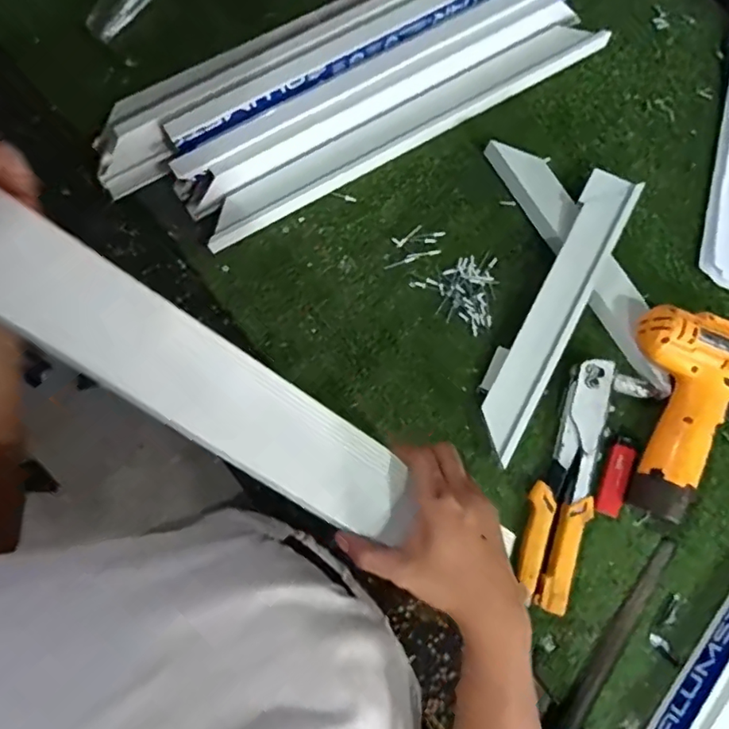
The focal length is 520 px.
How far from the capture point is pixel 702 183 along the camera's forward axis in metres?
0.582

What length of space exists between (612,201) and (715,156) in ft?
0.539

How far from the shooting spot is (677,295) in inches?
21.67

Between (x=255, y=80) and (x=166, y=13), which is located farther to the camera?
(x=166, y=13)

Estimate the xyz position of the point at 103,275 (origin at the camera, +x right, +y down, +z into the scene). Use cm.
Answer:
(-17.5, -6.0, 35.4)

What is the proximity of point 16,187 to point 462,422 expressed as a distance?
0.415 m

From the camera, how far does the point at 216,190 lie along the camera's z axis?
1.860 feet

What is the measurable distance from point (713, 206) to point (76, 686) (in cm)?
68.6

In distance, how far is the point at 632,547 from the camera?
1.654ft

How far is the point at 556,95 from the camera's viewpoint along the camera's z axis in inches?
24.33

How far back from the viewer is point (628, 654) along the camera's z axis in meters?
0.476

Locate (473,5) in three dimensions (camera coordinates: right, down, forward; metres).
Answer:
(0.121, -0.396, 0.588)

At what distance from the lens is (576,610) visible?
1.619ft

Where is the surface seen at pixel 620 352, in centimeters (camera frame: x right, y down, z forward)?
(26.9, -1.2, 54.5)

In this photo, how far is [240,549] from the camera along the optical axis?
33.4 centimetres

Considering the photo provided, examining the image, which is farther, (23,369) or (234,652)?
(23,369)

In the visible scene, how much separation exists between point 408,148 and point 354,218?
0.346ft

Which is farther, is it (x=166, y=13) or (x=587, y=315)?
(x=166, y=13)

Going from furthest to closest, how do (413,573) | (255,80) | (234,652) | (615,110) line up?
(615,110), (255,80), (413,573), (234,652)

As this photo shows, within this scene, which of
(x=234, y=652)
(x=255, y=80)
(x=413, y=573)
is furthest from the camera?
(x=255, y=80)

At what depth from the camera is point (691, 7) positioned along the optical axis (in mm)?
639

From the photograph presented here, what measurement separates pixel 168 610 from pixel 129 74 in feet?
2.072

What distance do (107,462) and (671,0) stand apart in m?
1.368
